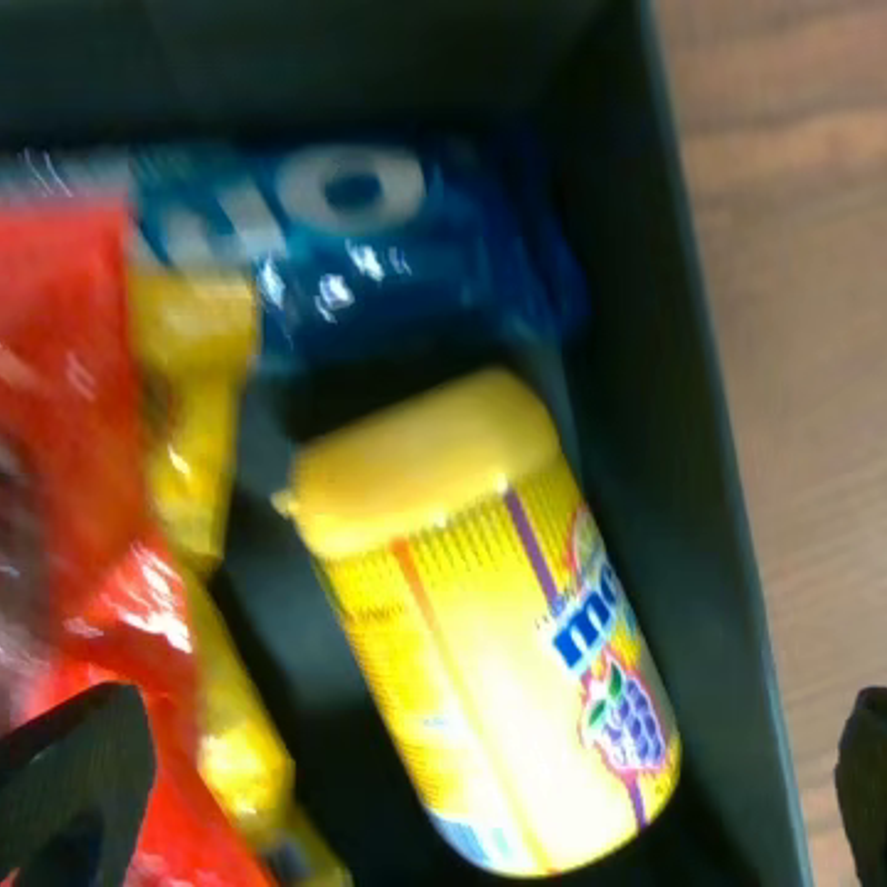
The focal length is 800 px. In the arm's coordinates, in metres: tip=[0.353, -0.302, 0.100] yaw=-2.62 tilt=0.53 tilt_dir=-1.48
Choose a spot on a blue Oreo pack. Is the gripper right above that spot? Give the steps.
Blue Oreo pack: pixel (392, 235)
Where the gripper would land: (420, 639)
Offset right in the picture ≈ -0.005 m
Offset up in the picture ≈ 0.076 m
Picture right, in the arm's axes = (cos(yaw), sin(yaw)) = (cos(-2.62), sin(-2.62)) = (-0.867, -0.498)
Picture up, in the arm's axes = (-sin(yaw), cos(yaw)) = (0.498, -0.867)
Move = offset right * picture right + offset up * picture up = -0.005 * (-0.867, -0.498) + 0.076 * (0.498, -0.867) = (0.042, -0.063) m
Goal = tip + move = (0.353, -0.302) + (0.042, -0.063) = (0.395, -0.365) m
Length of the move = sqrt(0.042^2 + (-0.063)^2) = 0.076 m
Lined up (within 0.02 m)? 0.076 >= 0.02, so no
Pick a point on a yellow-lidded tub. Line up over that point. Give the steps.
Yellow-lidded tub: pixel (437, 506)
Where the gripper would land: (420, 639)
Offset right in the picture ≈ 0.002 m
Offset up in the picture ≈ 0.023 m
Picture right, in the arm's axes = (cos(yaw), sin(yaw)) = (cos(-2.62), sin(-2.62)) = (-0.867, -0.498)
Picture up, in the arm's axes = (-sin(yaw), cos(yaw)) = (0.498, -0.867)
Move = offset right * picture right + offset up * picture up = 0.002 * (-0.867, -0.498) + 0.023 * (0.498, -0.867) = (0.010, -0.021) m
Goal = tip + move = (0.353, -0.302) + (0.010, -0.021) = (0.363, -0.323) m
Length of the move = sqrt(0.010^2 + (-0.021)^2) = 0.023 m
Already lined up (within 0.02 m)? 0.023 >= 0.02, so no
